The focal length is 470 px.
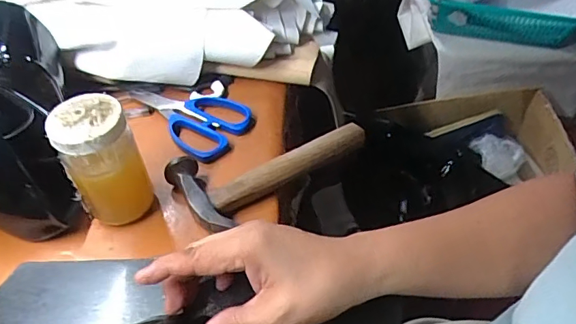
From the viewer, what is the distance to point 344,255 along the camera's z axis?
0.317 m

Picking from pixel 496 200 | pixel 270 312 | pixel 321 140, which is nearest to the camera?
pixel 270 312

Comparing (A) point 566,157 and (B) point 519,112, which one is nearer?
(A) point 566,157

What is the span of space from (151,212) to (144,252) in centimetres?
3.9

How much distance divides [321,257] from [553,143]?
71.7 centimetres

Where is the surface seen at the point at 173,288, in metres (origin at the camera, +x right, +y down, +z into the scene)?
(-0.081, 0.089, 0.322)

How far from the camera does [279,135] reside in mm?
501

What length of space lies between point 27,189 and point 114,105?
10.8cm

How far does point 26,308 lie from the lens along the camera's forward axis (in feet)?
1.113

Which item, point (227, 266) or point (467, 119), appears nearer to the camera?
point (227, 266)

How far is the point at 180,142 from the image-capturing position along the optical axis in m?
0.485

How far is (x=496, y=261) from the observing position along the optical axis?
0.342 m

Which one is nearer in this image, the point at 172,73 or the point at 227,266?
the point at 227,266

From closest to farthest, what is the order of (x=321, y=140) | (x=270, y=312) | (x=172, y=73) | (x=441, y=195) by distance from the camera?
(x=270, y=312), (x=321, y=140), (x=172, y=73), (x=441, y=195)

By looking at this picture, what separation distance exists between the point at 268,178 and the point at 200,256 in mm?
141

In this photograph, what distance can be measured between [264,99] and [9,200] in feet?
0.930

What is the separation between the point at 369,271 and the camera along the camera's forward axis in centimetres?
31.6

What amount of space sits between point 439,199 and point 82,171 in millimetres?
709

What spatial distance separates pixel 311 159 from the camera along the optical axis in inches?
17.53

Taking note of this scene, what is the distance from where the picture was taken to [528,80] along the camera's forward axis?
0.899 meters

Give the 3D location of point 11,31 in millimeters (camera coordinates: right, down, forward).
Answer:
(-282, -133, 460)

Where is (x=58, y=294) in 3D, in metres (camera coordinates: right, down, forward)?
(-0.178, 0.102, 0.347)

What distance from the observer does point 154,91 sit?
53.8 cm
